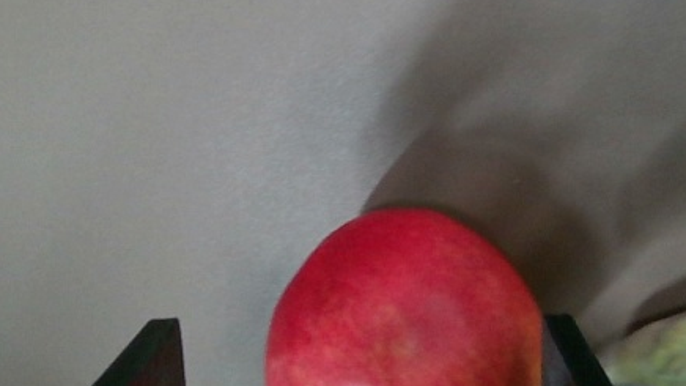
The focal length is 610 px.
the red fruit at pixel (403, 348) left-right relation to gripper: right
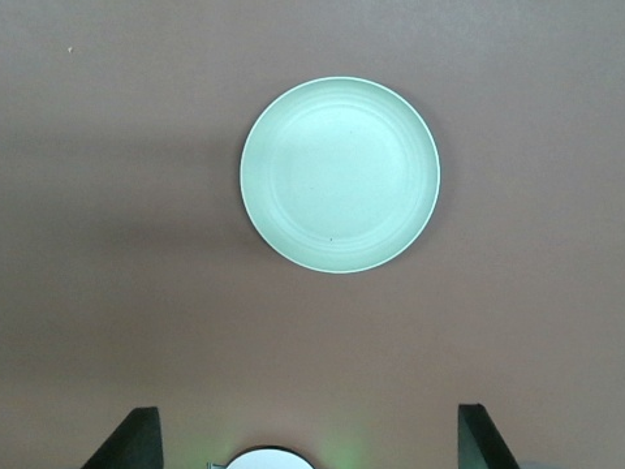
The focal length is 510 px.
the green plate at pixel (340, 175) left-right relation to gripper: right
